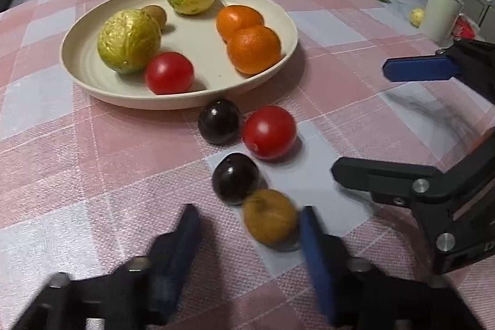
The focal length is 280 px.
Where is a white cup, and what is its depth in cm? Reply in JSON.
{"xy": [442, 12], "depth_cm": 50.5}
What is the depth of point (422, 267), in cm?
12.2
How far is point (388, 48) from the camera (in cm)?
27.7
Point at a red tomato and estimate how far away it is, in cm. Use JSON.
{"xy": [270, 132], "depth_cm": 14.9}
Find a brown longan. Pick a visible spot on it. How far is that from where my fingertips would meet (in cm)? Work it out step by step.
Where the fingertips would meet: at (248, 212), depth: about 13.1 cm
Brown longan: at (270, 218), depth: about 12.0 cm
Forward = object depth - fingertip depth = 12.0 - 13.1 = -1.1 cm
Right of the fingertips: about 1.0 cm
Down from the fingertips: about 0.0 cm
Total distance = sqrt(forward^2 + right^2 + down^2) = sqrt((-1.1)^2 + 1.0^2 + 0.0^2) = 1.5 cm
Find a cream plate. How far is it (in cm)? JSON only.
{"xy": [86, 75], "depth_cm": 18.9}
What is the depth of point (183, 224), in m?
0.109
